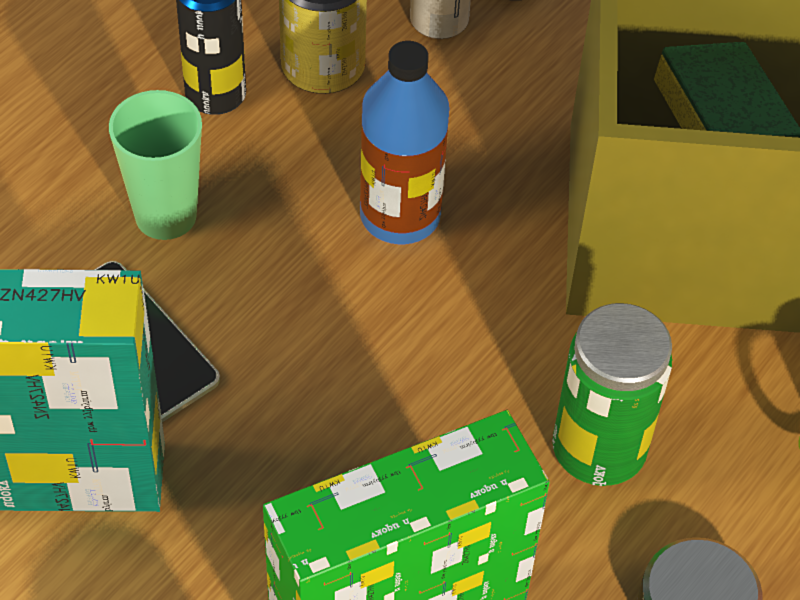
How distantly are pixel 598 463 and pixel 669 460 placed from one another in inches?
2.98

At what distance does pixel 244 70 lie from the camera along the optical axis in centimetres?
157.3

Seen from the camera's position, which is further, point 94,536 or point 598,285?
point 598,285

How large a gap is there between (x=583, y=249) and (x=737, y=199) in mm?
128

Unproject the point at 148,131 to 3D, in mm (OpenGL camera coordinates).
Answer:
(-201, 135, -1480)

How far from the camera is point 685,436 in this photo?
1.418 m

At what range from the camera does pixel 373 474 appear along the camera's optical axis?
3.771 ft

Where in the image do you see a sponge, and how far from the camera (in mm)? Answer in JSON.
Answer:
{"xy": [722, 91], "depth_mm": 1416}

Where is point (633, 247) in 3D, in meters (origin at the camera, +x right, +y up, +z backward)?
(0.177, 0.040, -1.403)

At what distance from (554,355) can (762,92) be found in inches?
10.21

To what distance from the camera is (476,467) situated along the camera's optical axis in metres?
1.155

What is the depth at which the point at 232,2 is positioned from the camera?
1488 mm

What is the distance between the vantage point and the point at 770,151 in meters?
1.301

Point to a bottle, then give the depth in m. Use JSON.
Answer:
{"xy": [403, 149], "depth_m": 1.417}

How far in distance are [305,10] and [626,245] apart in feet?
1.116

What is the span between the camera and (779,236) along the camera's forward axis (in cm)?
137.9

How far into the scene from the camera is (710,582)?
130.8 cm

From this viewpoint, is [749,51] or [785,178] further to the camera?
[749,51]
